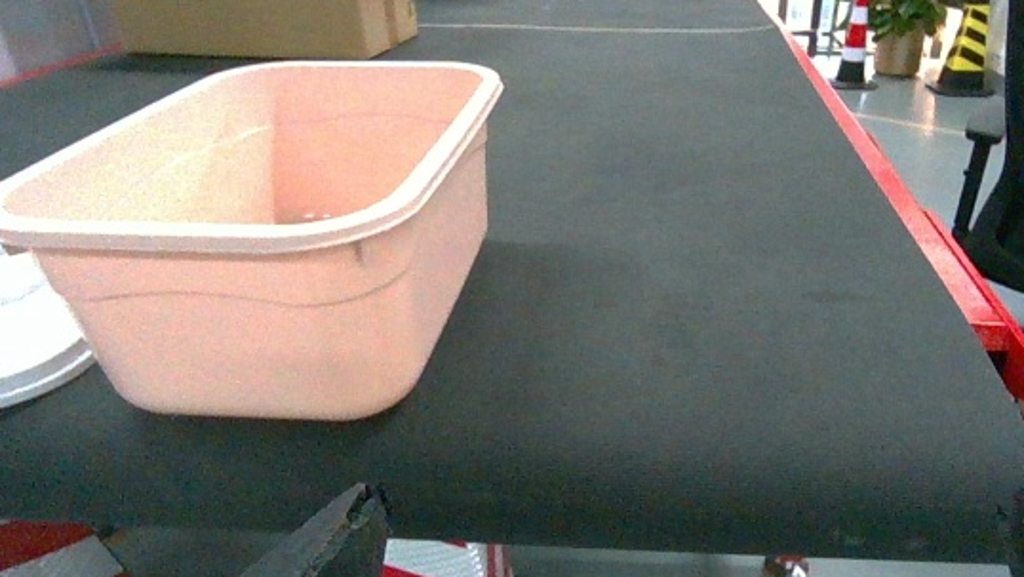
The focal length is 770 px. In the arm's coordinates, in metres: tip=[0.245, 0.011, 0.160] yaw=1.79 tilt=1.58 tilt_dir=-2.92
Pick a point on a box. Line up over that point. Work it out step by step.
Box: pixel (259, 244)
Where the gripper would land: below the image
Gap right in the image ≈ -0.190 m
Gap up in the image ≈ 0.263 m
Image right, in the arm's axes = (cos(yaw), sin(yaw)) = (cos(1.79), sin(1.79)) = (-0.217, 0.976)
Image up, in the arm's axes = (-sin(yaw), cos(yaw)) = (-0.976, -0.217)
Move = gap right × image right + gap up × image up = -0.190 × (-0.217, 0.976) + 0.263 × (-0.976, -0.217) = (-0.215, -0.243) m
Goal = tip + move = (0.245, 0.011) + (-0.215, -0.243) = (0.030, -0.232) m
Distance to move = √((-0.215)² + (-0.243)²) = 0.324 m
Lined up before moving (within 0.02 m)? 0.324 ≥ 0.02, so no
